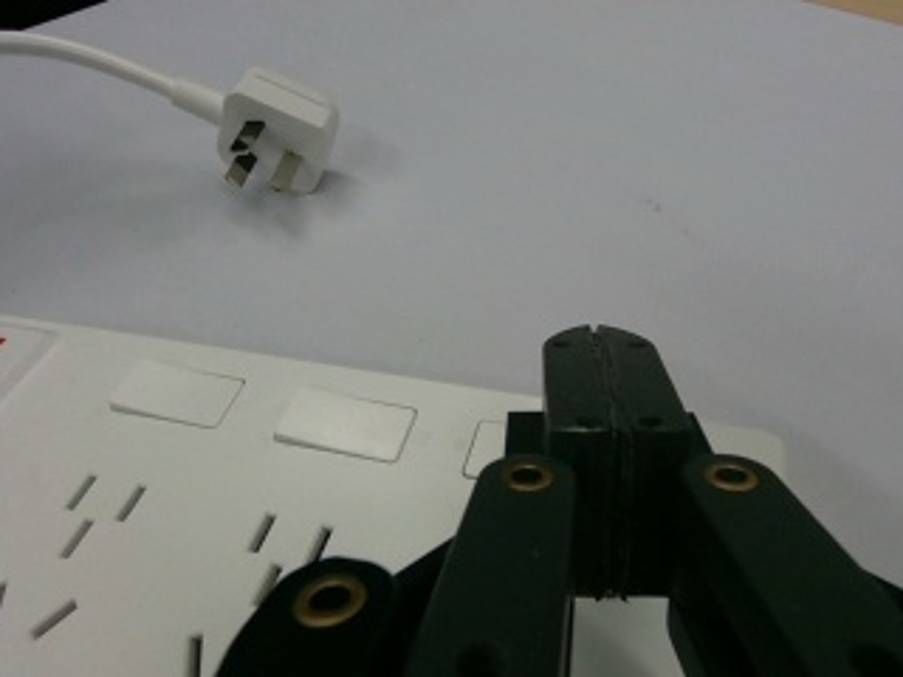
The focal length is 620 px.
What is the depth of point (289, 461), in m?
0.130
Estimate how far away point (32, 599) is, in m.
0.115
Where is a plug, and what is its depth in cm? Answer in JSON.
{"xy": [277, 128], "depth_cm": 20.9}
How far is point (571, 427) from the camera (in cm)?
7.6
